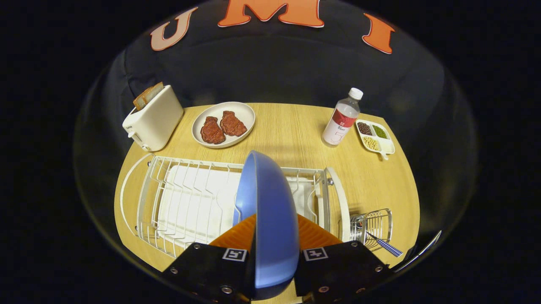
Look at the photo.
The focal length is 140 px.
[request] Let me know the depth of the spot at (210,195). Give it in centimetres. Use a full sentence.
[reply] In this image, the depth of the spot at (210,195) is roughly 26 centimetres.
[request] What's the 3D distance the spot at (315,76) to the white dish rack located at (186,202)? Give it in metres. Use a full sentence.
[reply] distance from the spot at (315,76) to the white dish rack located at (186,202) is roughly 0.59 metres
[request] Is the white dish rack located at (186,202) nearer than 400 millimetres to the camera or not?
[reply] Yep
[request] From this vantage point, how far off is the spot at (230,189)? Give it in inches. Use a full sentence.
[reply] The depth of the spot at (230,189) is 11 inches.
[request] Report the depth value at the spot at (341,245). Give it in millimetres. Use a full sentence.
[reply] Along the camera's viewing axis, the spot at (341,245) is 63 millimetres out.
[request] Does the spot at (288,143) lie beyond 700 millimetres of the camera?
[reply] Nope
